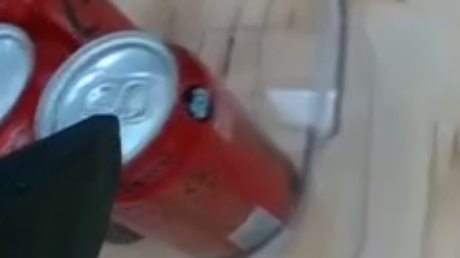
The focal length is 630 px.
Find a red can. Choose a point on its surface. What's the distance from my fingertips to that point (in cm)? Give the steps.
Where the fingertips would meet: pixel (342, 149), depth ~ 11.0 cm
Red can: pixel (208, 191), depth ~ 22.6 cm
Ahead = object depth - fingertip depth = 22.6 - 11.0 = 11.6 cm
Right of the fingertips ~ -3.8 cm
Down from the fingertips ~ 3.6 cm
Total distance = sqrt(ahead**2 + right**2 + down**2) = sqrt(11.6**2 + (-3.8)**2 + 3.6**2) = 12.7 cm
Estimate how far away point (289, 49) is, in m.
0.357
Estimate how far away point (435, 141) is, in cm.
29.9
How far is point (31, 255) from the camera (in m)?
0.077
